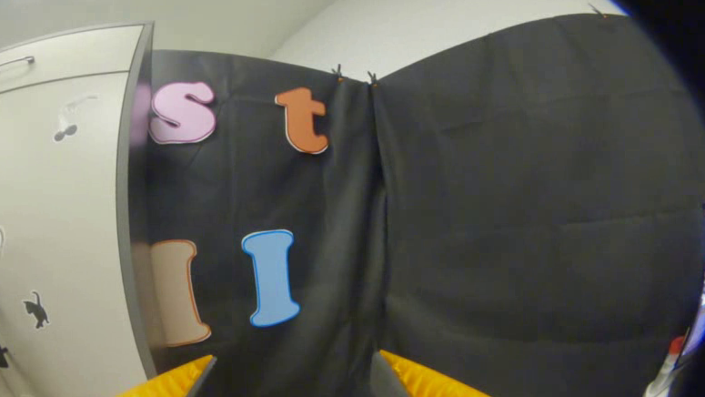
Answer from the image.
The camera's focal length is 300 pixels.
[request] Compare the depth of point <362, 100> and point <319, 58>. Which is farther?
[reply] point <319, 58>
[request] In this photo, does point <392, 124> lie less than 2000 mm from the point the shot was taken from?
[reply] yep
[request] Can you tell how far point <236, 44> is from the camera?
[reply] around 1903 mm
[request] If I'm looking through this camera, how far away is point <248, 380>?
[reply] around 669 mm
[request] Tell me how far into the scene point <322, 185> sits, measured from the camera.
[reply] around 929 mm
[request] How far away from the viewer does point <253, 126> sit?
[reply] around 816 mm
